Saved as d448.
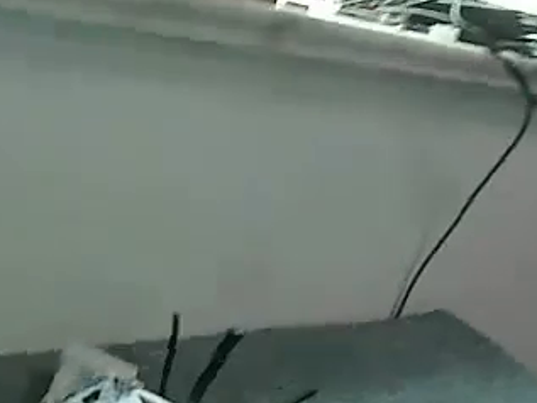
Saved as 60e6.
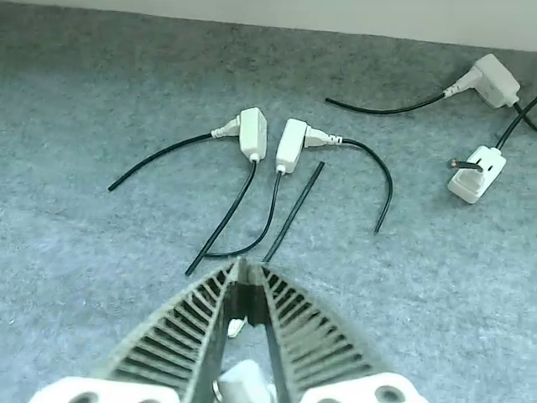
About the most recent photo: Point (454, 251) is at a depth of 33.9 centimetres.
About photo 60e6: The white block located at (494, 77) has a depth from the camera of 37.1 centimetres.
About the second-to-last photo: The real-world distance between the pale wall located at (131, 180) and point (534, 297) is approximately 51.9 centimetres.
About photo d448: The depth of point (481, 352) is 74.1 centimetres.
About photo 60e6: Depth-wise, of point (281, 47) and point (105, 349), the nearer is point (105, 349).
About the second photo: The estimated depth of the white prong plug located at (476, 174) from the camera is 33.3 centimetres.
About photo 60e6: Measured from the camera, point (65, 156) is 43.7 centimetres away.
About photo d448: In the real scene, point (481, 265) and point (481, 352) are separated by 8.6 centimetres, point to point.
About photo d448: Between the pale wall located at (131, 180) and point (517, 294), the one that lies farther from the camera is point (517, 294).
